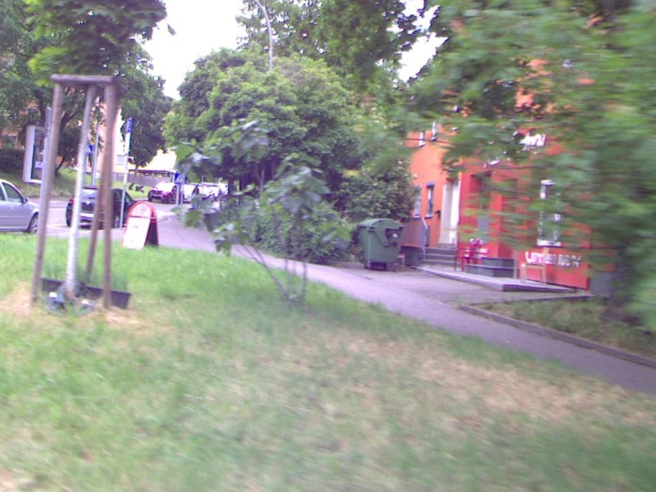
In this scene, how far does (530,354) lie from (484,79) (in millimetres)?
5400

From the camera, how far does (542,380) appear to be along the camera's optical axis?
7376 mm

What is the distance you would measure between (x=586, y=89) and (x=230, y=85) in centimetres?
1779

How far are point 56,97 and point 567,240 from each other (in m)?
5.25

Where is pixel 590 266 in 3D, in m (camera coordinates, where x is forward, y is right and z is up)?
(3.48, 1.24, -0.09)

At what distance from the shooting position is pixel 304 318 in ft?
27.3

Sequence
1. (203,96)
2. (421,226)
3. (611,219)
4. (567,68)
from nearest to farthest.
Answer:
(611,219), (567,68), (421,226), (203,96)

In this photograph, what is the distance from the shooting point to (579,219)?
10.6 ft

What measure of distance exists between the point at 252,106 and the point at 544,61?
55.7 ft

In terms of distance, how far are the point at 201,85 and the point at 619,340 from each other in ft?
57.8

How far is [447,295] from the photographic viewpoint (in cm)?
1438

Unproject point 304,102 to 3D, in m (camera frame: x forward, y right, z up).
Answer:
(21.64, -0.76, 4.38)

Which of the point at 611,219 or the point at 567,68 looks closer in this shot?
the point at 611,219

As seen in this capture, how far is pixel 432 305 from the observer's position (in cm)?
1285

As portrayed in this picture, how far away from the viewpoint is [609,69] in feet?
11.4

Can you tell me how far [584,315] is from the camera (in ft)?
37.9

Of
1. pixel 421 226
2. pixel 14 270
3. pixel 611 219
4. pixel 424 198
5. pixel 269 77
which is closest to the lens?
pixel 611 219

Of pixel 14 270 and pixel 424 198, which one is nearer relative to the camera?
pixel 14 270

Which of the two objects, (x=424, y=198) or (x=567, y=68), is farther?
(x=424, y=198)

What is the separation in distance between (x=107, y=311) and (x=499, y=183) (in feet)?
14.6

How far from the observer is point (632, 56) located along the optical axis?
10.8ft

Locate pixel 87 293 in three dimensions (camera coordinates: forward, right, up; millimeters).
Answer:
(7121, -2575, -492)

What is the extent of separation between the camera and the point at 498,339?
10.5m
